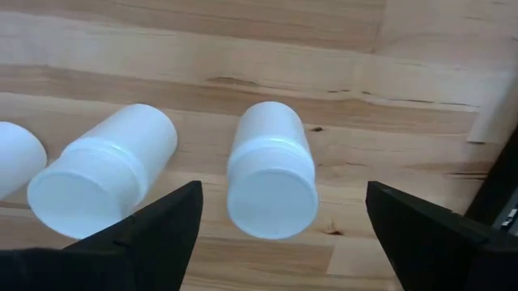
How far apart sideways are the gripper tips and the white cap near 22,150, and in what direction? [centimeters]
left: 15.3 centimeters

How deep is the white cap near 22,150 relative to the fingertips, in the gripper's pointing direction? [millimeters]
47 millimeters

